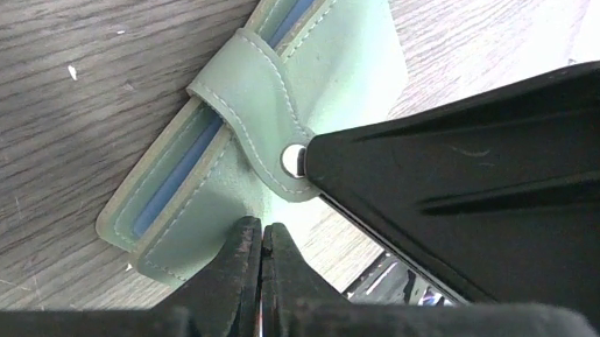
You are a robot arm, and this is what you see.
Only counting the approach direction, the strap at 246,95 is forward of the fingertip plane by 1.2 cm.
